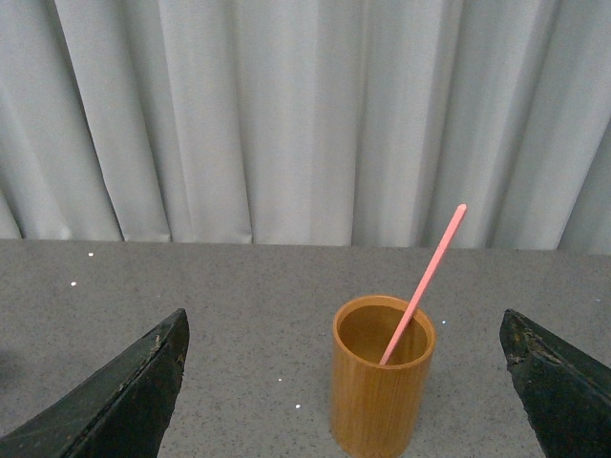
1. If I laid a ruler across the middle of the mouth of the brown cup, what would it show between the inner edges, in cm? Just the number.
7.2
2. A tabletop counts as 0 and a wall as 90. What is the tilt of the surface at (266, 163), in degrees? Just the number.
90
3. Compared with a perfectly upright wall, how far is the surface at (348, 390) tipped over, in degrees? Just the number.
1
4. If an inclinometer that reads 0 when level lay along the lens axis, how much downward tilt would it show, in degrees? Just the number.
31
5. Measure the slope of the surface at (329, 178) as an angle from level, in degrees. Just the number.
89
